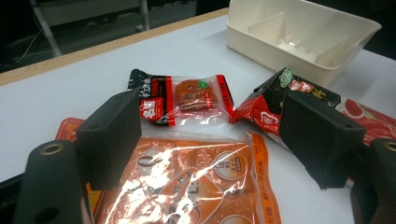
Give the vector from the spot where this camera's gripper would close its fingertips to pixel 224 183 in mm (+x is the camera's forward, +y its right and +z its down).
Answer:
(92, 22, 75)

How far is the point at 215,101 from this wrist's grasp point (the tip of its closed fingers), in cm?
18.3

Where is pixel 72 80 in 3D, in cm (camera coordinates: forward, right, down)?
(33.3, -20.8, -5.2)

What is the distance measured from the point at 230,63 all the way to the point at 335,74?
0.178m

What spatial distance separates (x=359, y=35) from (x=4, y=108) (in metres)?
0.577

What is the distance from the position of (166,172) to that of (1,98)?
28.2cm

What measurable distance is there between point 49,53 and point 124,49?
5.014 feet

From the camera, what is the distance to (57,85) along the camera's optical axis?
1.061 feet

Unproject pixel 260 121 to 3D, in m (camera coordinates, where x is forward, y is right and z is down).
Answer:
(0.257, 0.079, 0.011)

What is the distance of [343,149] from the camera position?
7.3 centimetres

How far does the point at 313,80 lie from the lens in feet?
1.078

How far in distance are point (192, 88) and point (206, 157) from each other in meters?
0.119

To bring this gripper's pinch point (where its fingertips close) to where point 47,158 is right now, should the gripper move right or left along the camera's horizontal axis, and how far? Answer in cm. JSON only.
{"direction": "left", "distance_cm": 5.1}

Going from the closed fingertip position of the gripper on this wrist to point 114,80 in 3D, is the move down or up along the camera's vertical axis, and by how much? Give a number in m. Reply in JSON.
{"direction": "up", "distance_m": 0.048}

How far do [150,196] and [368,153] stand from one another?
172 millimetres

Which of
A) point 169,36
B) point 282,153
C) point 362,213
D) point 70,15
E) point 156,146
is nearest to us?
point 362,213

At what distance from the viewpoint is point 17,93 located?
0.305 metres

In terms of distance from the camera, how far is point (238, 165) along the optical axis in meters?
0.215

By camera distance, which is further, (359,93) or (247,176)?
(359,93)

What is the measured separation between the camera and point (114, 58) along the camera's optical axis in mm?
388

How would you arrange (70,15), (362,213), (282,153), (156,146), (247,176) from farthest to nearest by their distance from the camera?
(70,15)
(282,153)
(156,146)
(247,176)
(362,213)

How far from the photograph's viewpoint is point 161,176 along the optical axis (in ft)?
0.668

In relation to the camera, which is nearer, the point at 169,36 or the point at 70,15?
the point at 169,36

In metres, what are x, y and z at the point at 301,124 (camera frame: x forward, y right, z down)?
(0.090, 0.046, 0.005)

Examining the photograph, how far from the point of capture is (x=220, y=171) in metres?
0.209

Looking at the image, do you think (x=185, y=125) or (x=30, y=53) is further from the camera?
(x=30, y=53)

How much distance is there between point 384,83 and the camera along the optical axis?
1.234ft
